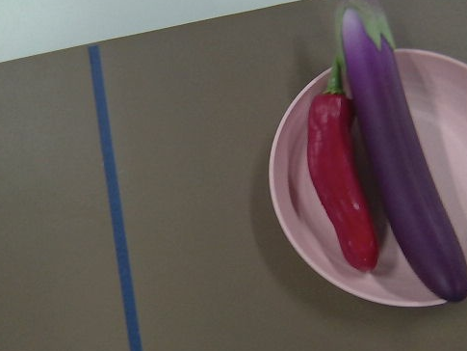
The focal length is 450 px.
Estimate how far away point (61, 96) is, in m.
0.398
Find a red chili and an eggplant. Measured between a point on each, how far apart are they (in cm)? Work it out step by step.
Red chili: pixel (334, 178), depth ≈ 33.3 cm
Eggplant: pixel (416, 213), depth ≈ 31.9 cm
Offset in the image plane ≈ 6.1 cm
Depth offset = 33.3 - 31.9 = 1.4 cm
Distance = √(offset in the image plane² + depth offset²) = √(6.1² + 1.4²) = 6.3 cm
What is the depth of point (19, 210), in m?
0.386
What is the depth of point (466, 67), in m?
0.342
